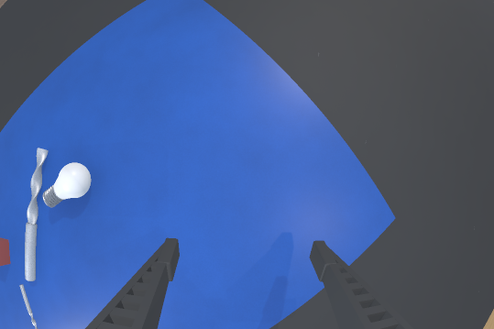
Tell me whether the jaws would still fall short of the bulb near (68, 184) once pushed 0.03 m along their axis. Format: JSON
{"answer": false}
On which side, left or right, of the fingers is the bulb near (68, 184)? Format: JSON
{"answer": "left"}
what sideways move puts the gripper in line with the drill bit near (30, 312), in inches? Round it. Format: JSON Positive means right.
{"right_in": -6}
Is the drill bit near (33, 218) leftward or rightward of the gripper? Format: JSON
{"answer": "left"}
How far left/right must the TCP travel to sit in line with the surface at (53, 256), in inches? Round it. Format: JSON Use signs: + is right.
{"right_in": -5}
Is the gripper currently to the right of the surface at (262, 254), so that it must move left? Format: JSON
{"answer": false}
